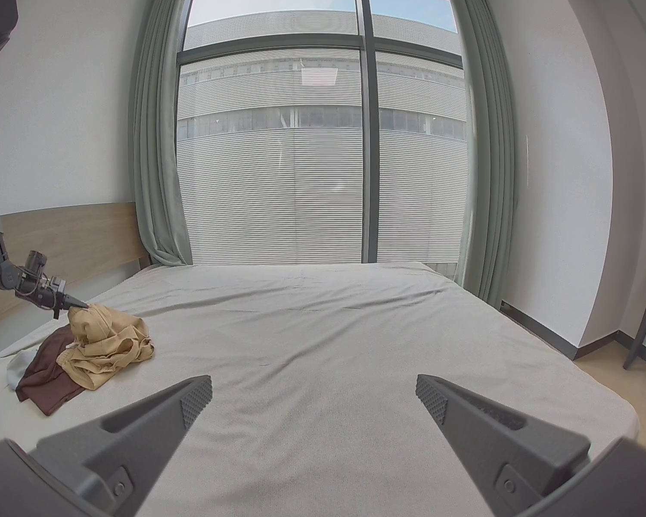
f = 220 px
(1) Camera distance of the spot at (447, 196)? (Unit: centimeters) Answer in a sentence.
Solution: From the viewpoint of this photo, the spot at (447, 196) is 146 centimeters away.
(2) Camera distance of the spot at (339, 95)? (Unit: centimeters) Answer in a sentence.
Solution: From the viewpoint of this photo, the spot at (339, 95) is 139 centimeters away.
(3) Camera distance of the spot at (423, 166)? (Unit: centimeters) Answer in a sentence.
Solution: From the viewpoint of this photo, the spot at (423, 166) is 142 centimeters away.
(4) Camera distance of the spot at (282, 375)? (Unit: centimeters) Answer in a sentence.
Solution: From the viewpoint of this photo, the spot at (282, 375) is 48 centimeters away.
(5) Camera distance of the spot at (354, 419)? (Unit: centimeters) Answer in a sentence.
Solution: From the viewpoint of this photo, the spot at (354, 419) is 36 centimeters away.
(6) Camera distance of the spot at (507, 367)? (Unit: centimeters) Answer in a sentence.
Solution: From the viewpoint of this photo, the spot at (507, 367) is 44 centimeters away.
